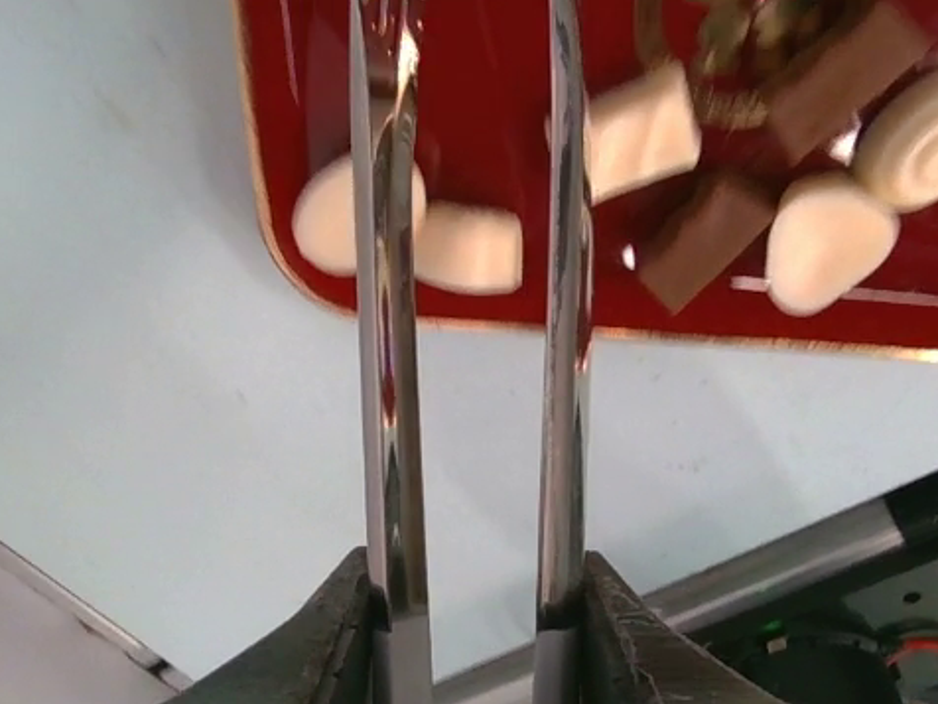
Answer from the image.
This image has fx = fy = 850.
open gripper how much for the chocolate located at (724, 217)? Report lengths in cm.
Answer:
1.9 cm
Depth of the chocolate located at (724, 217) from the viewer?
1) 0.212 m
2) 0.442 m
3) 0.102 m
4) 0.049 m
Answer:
1) 0.212 m
